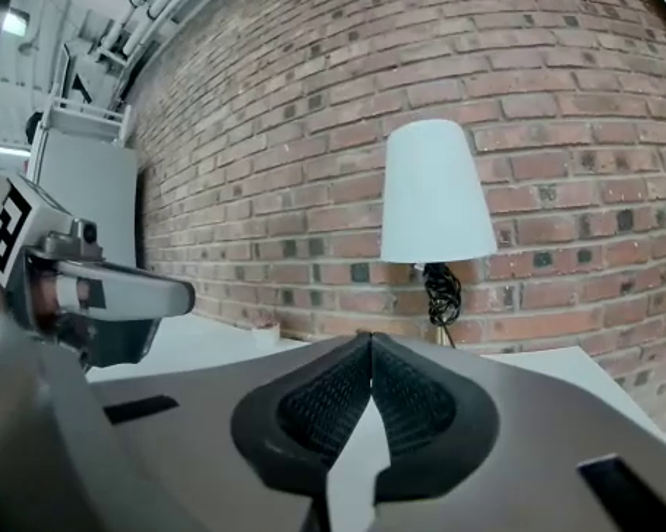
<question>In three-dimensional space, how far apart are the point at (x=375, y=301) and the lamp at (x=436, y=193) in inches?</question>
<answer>11.1 inches</answer>
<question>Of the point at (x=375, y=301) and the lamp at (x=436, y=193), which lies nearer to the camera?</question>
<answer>the lamp at (x=436, y=193)</answer>
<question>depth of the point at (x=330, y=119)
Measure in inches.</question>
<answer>17.2 inches</answer>
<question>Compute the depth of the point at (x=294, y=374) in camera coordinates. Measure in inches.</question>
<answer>3.0 inches</answer>
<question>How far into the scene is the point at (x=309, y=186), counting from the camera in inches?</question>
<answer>19.1 inches</answer>
